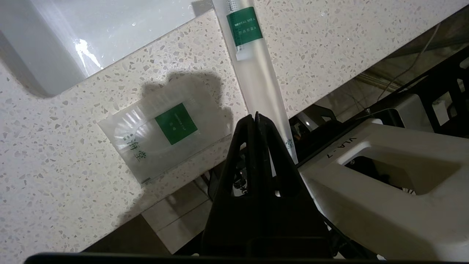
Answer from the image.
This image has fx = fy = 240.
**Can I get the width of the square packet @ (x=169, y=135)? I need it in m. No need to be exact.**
roughly 0.07 m

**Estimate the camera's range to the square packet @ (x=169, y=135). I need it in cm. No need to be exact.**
roughly 22 cm

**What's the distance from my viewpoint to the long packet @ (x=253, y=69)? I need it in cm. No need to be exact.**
roughly 22 cm

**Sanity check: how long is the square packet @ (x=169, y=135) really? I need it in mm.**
roughly 99 mm

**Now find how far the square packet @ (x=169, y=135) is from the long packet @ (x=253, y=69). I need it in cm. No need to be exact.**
roughly 10 cm

